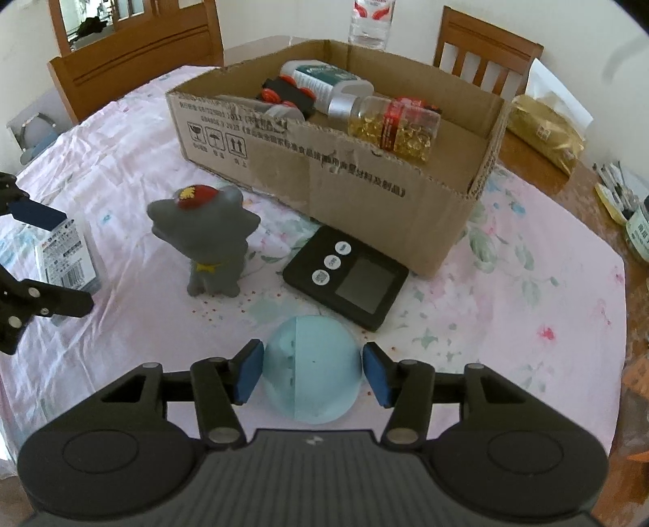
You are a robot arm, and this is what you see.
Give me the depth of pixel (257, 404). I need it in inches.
6.0 inches
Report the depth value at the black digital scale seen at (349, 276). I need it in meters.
0.189 meters
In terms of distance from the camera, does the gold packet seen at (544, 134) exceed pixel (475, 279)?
yes
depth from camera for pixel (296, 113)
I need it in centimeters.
20.5 centimeters
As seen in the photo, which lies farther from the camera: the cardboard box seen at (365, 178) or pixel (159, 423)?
the cardboard box seen at (365, 178)
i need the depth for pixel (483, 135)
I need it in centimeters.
29.6 centimeters
